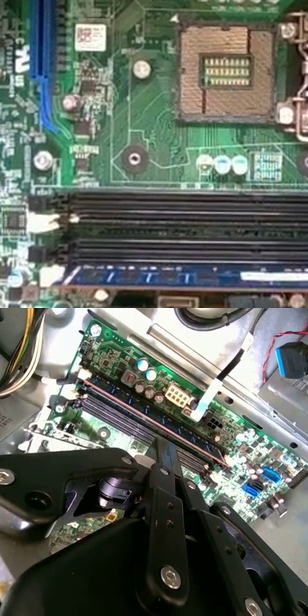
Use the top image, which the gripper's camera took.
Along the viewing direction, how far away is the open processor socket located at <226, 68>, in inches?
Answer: 9.3
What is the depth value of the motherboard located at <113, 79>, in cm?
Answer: 24.3
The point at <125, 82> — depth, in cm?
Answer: 24.2
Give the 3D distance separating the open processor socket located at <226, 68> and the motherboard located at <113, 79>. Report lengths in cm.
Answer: 4.9
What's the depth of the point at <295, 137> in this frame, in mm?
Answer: 237
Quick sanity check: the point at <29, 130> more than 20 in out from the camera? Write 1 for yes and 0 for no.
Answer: 0
